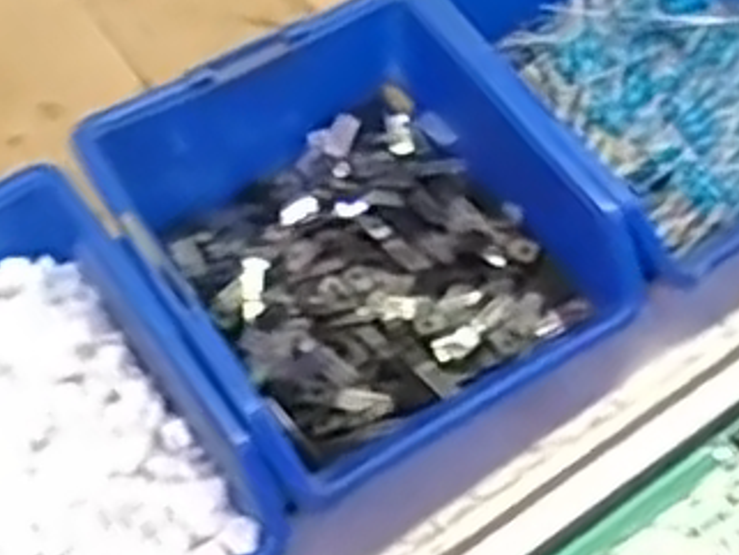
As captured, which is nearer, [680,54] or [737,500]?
[737,500]

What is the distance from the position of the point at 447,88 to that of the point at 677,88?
7.6cm

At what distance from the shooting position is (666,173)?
0.409 metres

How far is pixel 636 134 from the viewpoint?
0.414 meters

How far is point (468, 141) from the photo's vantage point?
0.412 meters

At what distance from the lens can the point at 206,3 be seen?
0.497 m

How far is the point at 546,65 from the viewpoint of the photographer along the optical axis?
1.406ft

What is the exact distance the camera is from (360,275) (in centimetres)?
40.2

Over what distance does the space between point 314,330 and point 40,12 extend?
0.192 meters

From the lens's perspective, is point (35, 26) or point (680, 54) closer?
point (680, 54)

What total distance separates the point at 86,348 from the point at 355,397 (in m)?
0.076

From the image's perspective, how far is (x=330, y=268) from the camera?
0.404m

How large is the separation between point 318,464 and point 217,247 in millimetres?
79

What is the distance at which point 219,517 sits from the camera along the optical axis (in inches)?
13.69

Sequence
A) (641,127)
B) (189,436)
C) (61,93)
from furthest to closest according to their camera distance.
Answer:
(61,93)
(641,127)
(189,436)

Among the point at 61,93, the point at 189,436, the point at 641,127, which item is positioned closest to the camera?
the point at 189,436

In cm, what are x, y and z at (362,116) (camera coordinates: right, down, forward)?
(-0.2, -5.4, 43.6)

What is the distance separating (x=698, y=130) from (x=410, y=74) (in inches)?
3.73

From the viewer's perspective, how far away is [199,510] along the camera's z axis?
0.351m

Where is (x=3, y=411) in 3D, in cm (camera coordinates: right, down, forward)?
(-9.9, 3.6, 36.8)

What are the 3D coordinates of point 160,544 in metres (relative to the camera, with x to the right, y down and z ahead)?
(-0.054, 0.069, 0.351)

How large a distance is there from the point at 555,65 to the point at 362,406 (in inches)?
5.29

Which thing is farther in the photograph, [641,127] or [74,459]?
[641,127]
